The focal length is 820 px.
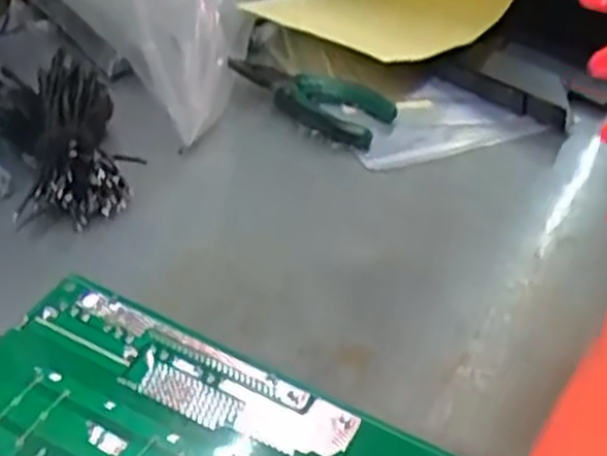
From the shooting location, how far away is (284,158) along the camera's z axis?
590mm

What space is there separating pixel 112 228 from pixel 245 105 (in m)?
0.16

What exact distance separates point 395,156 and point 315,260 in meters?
0.12

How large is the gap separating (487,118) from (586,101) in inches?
3.08

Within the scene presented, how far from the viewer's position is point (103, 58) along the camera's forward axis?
0.67 metres

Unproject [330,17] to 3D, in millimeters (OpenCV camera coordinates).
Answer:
(26, -203, 792)

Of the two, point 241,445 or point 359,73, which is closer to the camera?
point 241,445

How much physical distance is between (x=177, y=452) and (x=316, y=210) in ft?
0.83

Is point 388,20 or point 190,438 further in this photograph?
point 388,20

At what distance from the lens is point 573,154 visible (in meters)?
0.57

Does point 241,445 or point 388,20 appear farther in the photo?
point 388,20

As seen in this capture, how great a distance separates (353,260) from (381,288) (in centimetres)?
4.2

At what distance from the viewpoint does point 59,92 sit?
0.55 metres

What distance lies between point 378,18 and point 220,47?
0.24 meters

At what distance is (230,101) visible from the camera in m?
0.62

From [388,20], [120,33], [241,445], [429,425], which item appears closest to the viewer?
[241,445]

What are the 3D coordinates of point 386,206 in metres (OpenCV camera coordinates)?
(0.053, -0.013, 0.519)

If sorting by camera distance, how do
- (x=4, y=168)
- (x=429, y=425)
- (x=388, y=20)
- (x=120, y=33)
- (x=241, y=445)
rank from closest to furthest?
(x=241, y=445) < (x=429, y=425) < (x=4, y=168) < (x=120, y=33) < (x=388, y=20)

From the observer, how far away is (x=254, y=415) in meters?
0.32

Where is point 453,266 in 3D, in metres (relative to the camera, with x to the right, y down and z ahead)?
(0.087, 0.022, 0.472)

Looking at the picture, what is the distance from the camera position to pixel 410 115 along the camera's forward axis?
61.1 cm

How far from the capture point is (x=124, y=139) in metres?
0.60

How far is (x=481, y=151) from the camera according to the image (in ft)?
1.91
